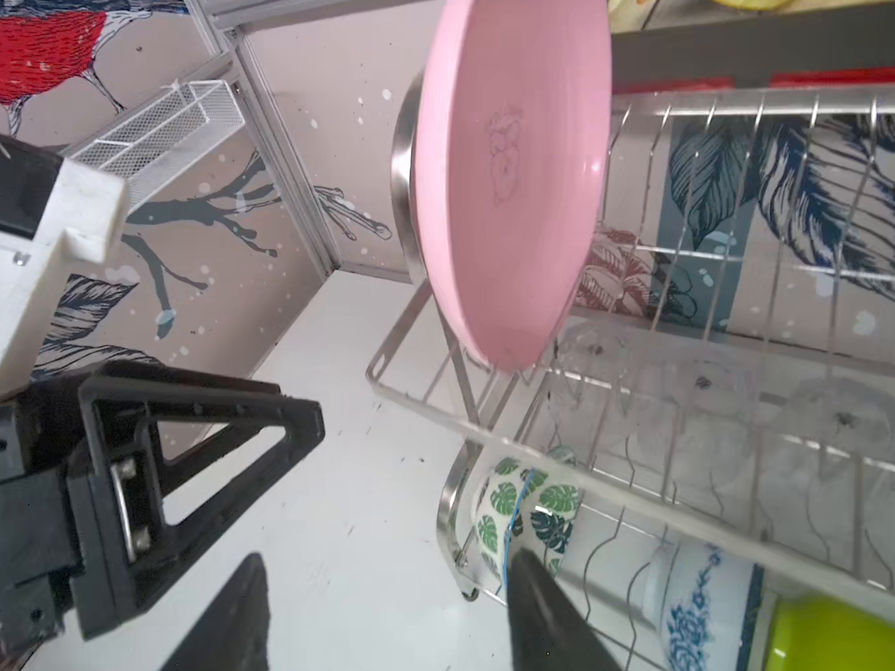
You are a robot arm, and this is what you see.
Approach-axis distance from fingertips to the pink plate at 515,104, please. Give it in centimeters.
18.4 centimeters forward.
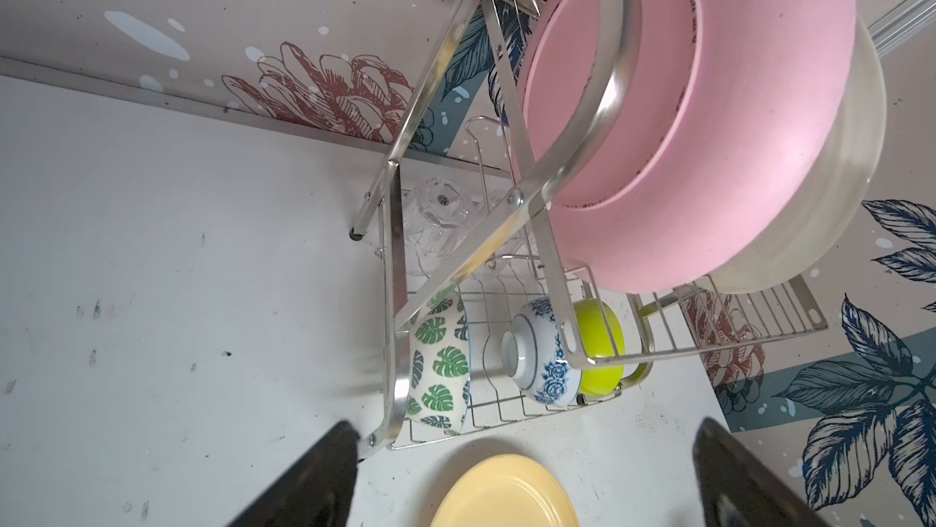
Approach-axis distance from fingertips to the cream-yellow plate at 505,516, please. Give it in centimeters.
16.8 centimeters forward.
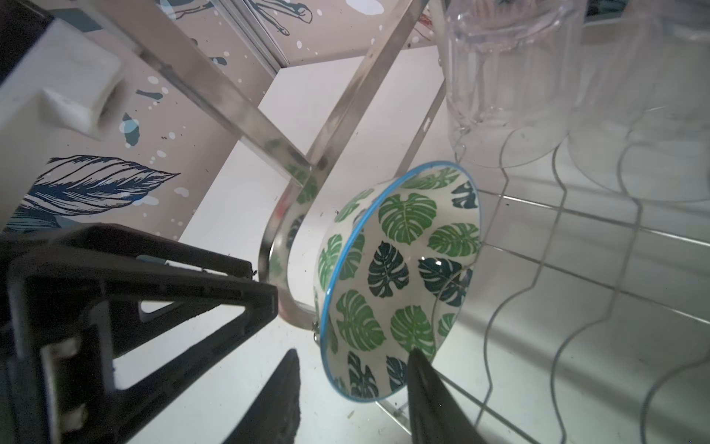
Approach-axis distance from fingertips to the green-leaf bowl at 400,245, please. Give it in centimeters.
8.8 centimeters forward.
